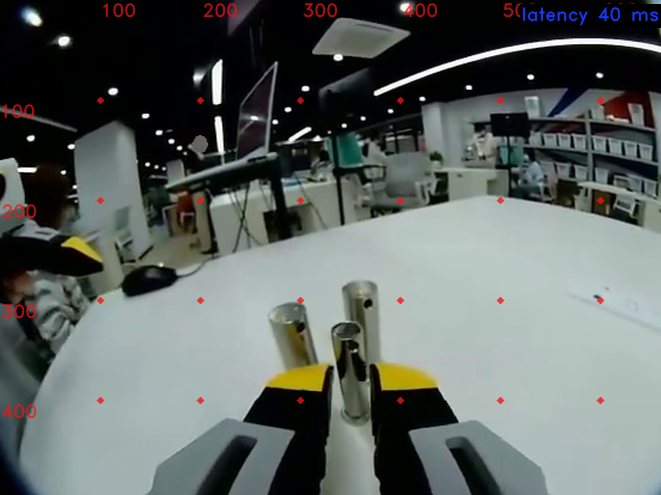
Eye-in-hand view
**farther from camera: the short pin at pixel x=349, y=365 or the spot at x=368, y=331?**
The spot at x=368, y=331.

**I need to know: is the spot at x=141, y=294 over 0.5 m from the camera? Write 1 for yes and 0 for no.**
0

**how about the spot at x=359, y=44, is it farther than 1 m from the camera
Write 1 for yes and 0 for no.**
1

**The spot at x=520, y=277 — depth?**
0.228 m.

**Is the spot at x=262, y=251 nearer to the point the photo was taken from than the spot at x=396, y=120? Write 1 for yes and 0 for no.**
1

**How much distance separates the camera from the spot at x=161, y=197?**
4.546 m.

